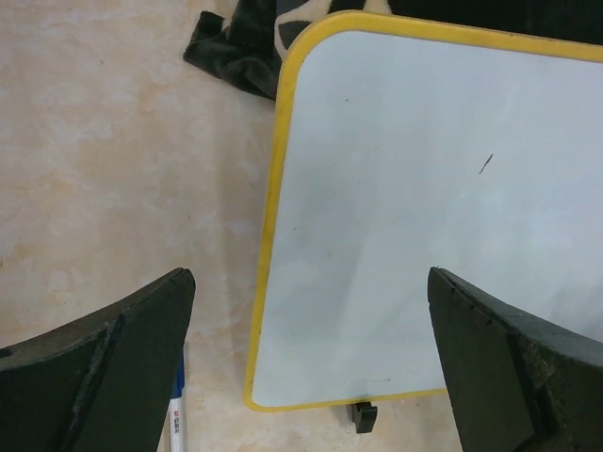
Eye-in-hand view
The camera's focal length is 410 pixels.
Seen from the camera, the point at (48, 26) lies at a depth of 14.0 inches.
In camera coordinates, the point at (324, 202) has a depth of 7.6 inches.
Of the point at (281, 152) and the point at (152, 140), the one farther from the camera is the point at (152, 140).
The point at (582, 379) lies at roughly 2.5 inches from the camera.
